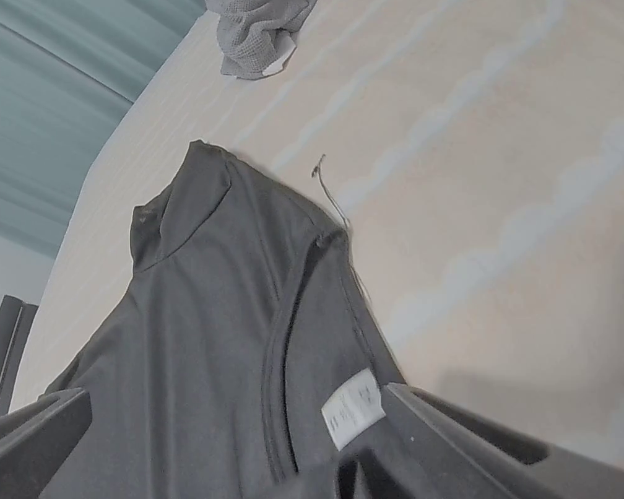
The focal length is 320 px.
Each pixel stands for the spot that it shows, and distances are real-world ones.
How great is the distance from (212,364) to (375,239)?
0.13 m

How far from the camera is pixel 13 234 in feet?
5.87

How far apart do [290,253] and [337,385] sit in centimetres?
8.0

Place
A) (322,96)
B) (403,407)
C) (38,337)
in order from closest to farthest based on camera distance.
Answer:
(403,407), (322,96), (38,337)

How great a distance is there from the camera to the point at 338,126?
8.57 inches

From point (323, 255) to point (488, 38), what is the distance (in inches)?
6.38

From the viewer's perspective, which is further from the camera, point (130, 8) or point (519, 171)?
point (130, 8)

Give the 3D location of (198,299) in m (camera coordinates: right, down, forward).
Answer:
(-0.087, 0.040, 0.238)

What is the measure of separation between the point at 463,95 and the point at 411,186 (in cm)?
6.0

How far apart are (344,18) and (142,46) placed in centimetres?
142.8

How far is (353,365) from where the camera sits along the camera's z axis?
5.74 inches

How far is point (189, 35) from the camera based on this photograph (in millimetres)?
864

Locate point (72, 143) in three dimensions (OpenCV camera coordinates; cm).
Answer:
(-136.0, -62.3, 144.4)

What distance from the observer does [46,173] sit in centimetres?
152.6

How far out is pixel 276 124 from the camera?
0.27m

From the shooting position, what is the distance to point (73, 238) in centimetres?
76.6

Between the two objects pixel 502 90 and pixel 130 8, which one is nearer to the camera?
pixel 502 90

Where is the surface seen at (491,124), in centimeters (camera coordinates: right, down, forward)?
(9.1, -5.9, 14.8)

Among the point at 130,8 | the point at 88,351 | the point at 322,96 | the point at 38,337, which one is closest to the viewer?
the point at 322,96

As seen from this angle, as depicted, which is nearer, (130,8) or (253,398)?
(253,398)

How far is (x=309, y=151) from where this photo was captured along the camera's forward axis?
0.23 meters

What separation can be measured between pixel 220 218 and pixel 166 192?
0.12 metres

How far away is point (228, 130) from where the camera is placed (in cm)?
32.9
